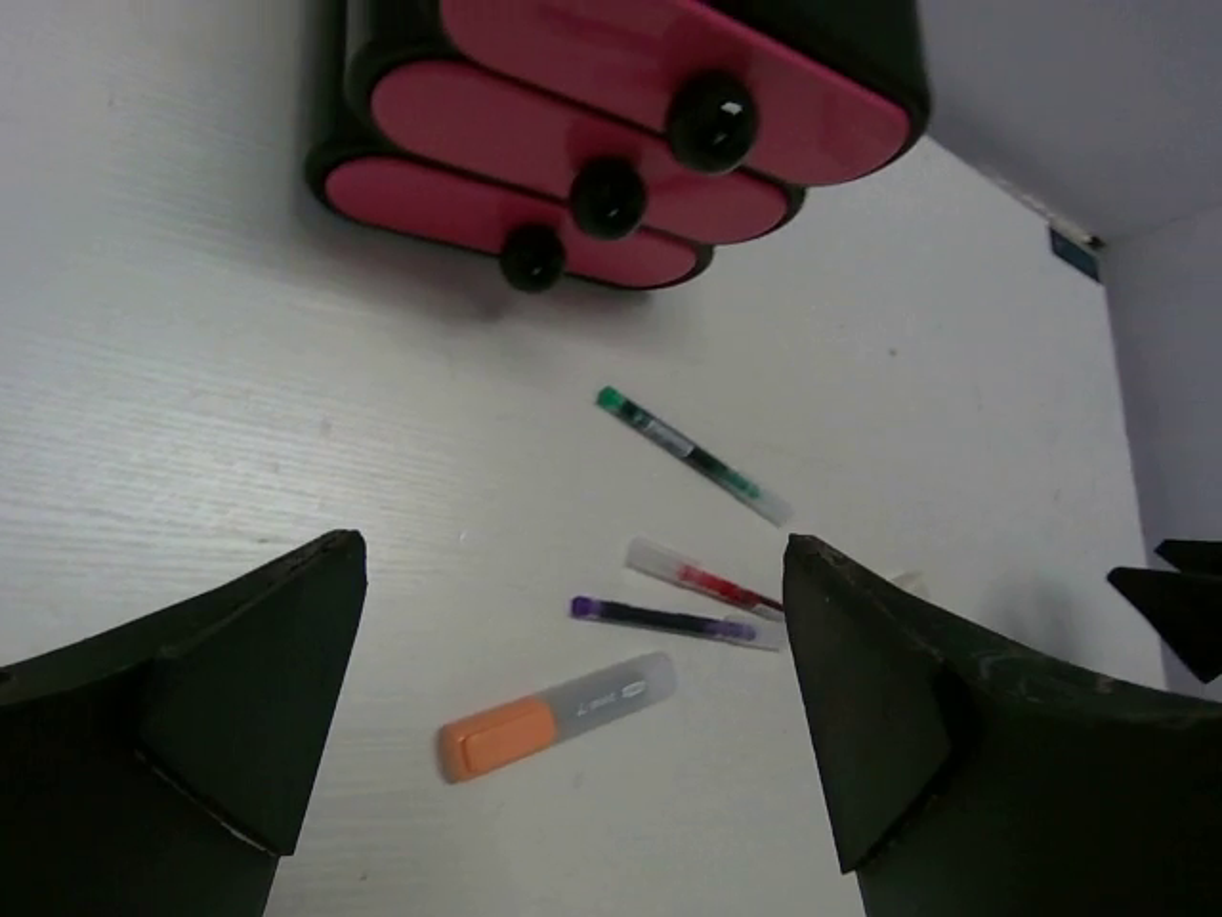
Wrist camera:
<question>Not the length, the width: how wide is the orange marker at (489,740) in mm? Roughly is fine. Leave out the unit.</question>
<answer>22</answer>
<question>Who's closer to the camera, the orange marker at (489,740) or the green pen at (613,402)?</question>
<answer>orange marker</answer>
